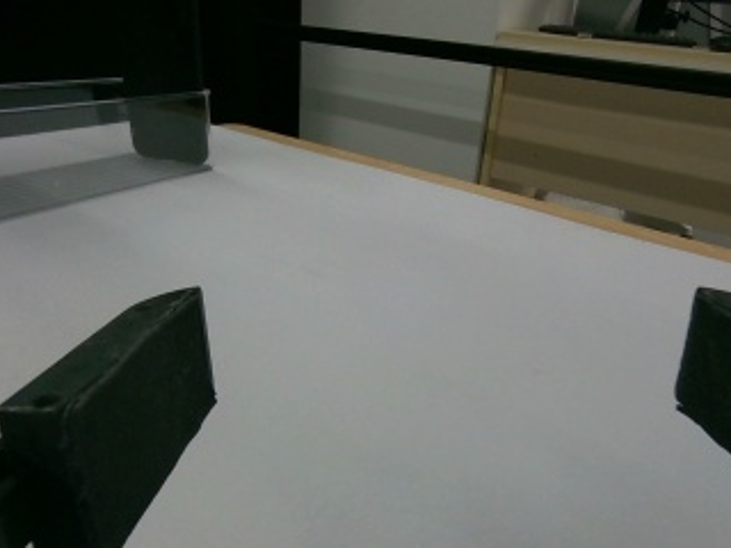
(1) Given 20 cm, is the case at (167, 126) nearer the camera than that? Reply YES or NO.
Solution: NO
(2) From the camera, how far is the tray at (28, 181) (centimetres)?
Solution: 37.2 cm
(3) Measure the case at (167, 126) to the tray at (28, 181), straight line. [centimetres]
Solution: 11.9 cm
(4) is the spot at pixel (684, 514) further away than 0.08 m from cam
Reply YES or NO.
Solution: YES
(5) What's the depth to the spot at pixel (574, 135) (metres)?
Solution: 1.358 m
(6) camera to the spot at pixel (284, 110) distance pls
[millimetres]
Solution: 1591 mm
